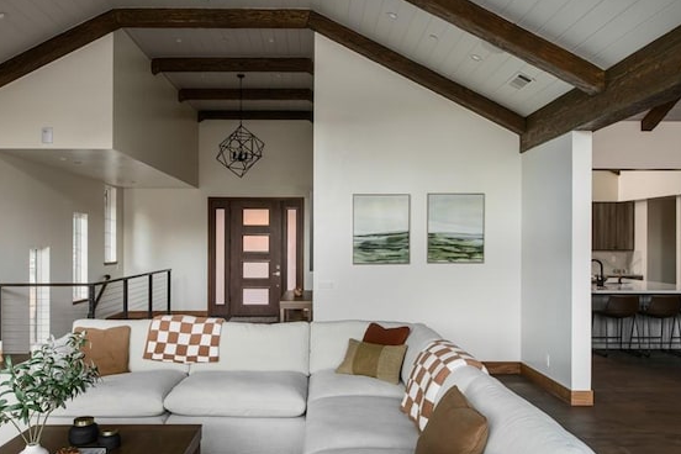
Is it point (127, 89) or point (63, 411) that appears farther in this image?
point (127, 89)

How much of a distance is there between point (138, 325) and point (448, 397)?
2.81m

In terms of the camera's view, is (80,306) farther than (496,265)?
Yes

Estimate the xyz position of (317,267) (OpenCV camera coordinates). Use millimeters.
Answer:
(-253, 446, 5998)

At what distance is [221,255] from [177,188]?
1470mm

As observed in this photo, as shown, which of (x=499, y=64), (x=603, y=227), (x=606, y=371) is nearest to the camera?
(x=499, y=64)

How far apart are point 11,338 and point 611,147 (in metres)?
7.75

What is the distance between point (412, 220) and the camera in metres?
6.08

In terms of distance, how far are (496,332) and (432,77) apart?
2945 millimetres

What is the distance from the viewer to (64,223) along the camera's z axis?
738cm

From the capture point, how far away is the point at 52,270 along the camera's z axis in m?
6.98

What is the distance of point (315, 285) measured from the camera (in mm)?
5991

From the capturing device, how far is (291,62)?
7128 millimetres

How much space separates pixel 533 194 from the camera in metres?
5.77

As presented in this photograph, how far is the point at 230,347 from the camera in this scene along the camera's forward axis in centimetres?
417

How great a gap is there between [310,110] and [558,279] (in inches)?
230

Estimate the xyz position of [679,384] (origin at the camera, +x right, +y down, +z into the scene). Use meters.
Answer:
(3.45, 1.60, 5.42)

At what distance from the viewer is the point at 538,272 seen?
5.60m

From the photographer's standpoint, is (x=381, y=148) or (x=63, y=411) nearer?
(x=63, y=411)

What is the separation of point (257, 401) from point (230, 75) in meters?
5.58

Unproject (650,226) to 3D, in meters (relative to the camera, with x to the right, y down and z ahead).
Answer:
(5.46, -0.01, 9.38)

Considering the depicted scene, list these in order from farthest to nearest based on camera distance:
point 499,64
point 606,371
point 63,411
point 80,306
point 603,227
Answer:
point 603,227 → point 80,306 → point 606,371 → point 499,64 → point 63,411

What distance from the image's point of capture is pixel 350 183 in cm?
602
